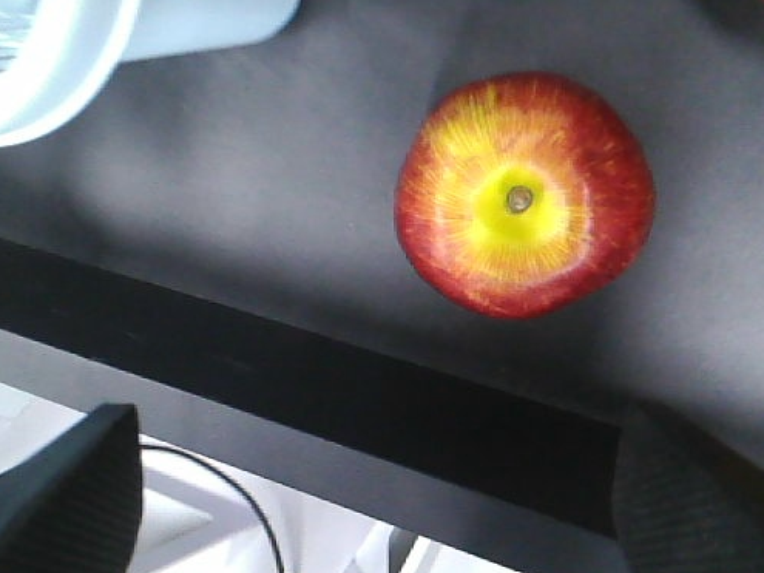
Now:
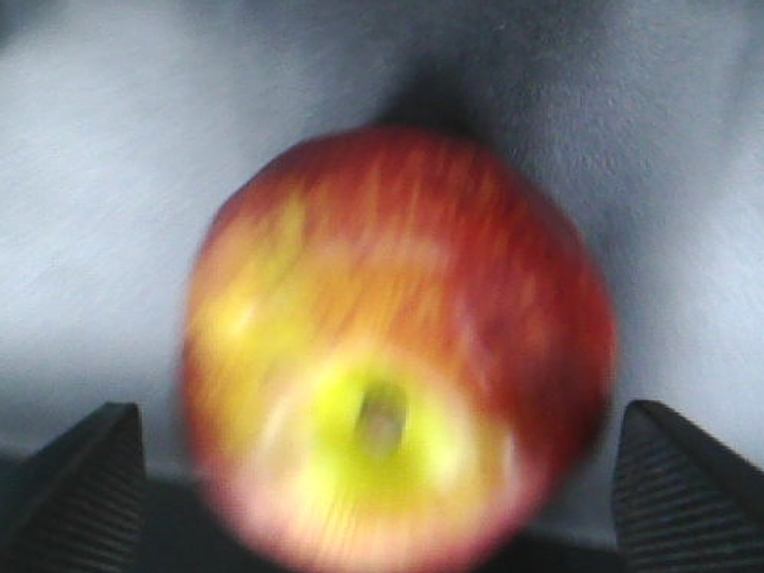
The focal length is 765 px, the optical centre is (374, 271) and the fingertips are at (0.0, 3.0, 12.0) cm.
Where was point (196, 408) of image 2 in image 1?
[421, 183]
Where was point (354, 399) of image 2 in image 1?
[506, 187]
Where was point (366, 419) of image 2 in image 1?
[511, 199]
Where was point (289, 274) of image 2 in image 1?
[483, 118]
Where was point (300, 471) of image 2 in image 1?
[471, 223]
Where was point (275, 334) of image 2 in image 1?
[472, 144]
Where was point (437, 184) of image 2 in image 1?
[568, 89]
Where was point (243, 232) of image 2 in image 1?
[459, 101]
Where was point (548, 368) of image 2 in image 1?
[614, 188]
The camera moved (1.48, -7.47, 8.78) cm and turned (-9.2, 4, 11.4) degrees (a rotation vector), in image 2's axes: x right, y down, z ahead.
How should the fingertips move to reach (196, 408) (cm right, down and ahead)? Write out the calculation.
In image 1: (421, 183)
Lens distortion: small
Corrected for the turn = (421, 183) rotated by (9.2, -4, -11.4) degrees = (337, 53)
Shift in y = 53 - 408 = -355 px
Pixels from centre = 53 - 271 = -218 px
Depth = (focal length * move down - pixels from centre * move ahead) / shift = (765 * (-7.47) - (-218) * 8.78) / (-355) = (-5714.55 - (-1914.04)) / (-355) = -3800.51 / (-355) = 10.7 cm
Right of the camera = (x - centre x) * depth / focal length = (196 - 374) * 10.7 / 765 = -2.5 cm
Down from the camera = (y - centre y) * depth / focal length = (408 - 271) * 10.7 / 765 = 1.9 cm
From the fingertips = (right, down, depth) - fingertips = (-2.5, 1.9, 10.7) - (0.0, 3.0, 12.0) = (-2.5, -1.1, -1.3) cm
Would closing now pinch that exact spot? maybe
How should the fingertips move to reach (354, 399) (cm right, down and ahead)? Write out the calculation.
In image 1: (506, 187)
Lens distortion: small
Corrected for the turn = (506, 187) rotated by (9.2, -4, -11.4) degrees = (423, 41)
Shift in y = 41 - 399 = -358 px
Pixels from centre = 41 - 271 = -230 px
Depth = (focal length * move down - pixels from centre * move ahead) / shift = (765 * (-7.47) - (-230) * 8.78) / (-358) = (-5714.55 - (-2019.4)) / (-358) = -3695.15 / (-358) = 10.3 cm
Right of the camera = (x - centre x) * depth / focal length = (354 - 374) * 10.3 / 765 = -0.3 cm
Down from the camera = (y - centre y) * depth / focal length = (399 - 271) * 10.3 / 765 = 1.7 cm
From the fingertips = (right, down, depth) - fingertips = (-0.3, 1.7, 10.3) - (0.0, 3.0, 12.0) = (-0.3, -1.3, -1.7) cm
Would closing now pinch that exact spot? no
